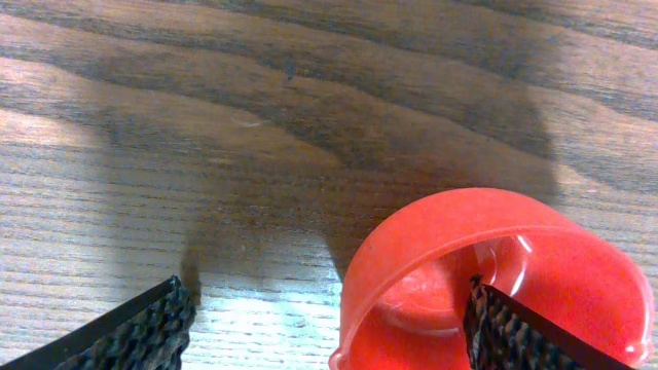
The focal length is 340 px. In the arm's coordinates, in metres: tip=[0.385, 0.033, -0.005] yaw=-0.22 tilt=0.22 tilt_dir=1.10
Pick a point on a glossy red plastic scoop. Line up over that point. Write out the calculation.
Glossy red plastic scoop: pixel (568, 286)
Going straight down, the gripper lands at: (327, 293)
Gap right in the image ≈ 0.062 m
Gap up in the image ≈ 0.011 m
Image right, in the arm's axes = (cos(yaw), sin(yaw)) = (cos(-0.22), sin(-0.22)) = (0.976, -0.218)
Image up, in the arm's axes = (-sin(yaw), cos(yaw)) = (0.218, 0.976)
Move = gap right × image right + gap up × image up = 0.062 × (0.976, -0.218) + 0.011 × (0.218, 0.976) = (0.063, -0.003) m
Goal = tip + move = (0.385, 0.033) + (0.063, -0.003) = (0.448, 0.030) m
Distance to move = √(0.063² + (-0.003)²) = 0.063 m
Lined up before the move (within 0.02 m)? 0.063 ≥ 0.02, so no
